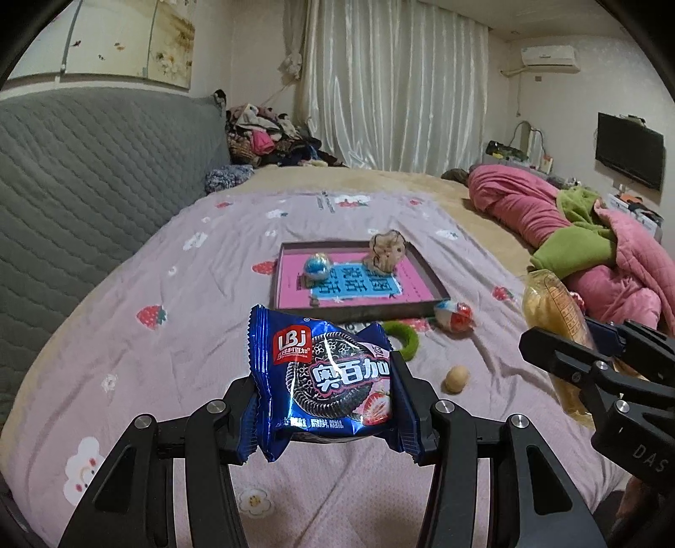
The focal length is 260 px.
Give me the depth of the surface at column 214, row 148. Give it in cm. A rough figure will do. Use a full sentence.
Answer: Seen from the camera, the surface at column 214, row 148 lies at a depth of 129 centimetres.
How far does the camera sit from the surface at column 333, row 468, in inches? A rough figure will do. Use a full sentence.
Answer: The surface at column 333, row 468 is at a depth of 9 inches.
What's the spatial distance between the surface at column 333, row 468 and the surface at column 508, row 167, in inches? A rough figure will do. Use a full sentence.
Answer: The Euclidean distance from the surface at column 333, row 468 to the surface at column 508, row 167 measures 48 inches.
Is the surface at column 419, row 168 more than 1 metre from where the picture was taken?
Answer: yep
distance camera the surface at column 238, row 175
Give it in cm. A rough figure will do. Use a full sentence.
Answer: The estimated depth of the surface at column 238, row 175 from the camera is 122 centimetres.
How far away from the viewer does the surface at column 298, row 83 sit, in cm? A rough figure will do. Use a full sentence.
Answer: The distance between the lens and the surface at column 298, row 83 is 207 centimetres.
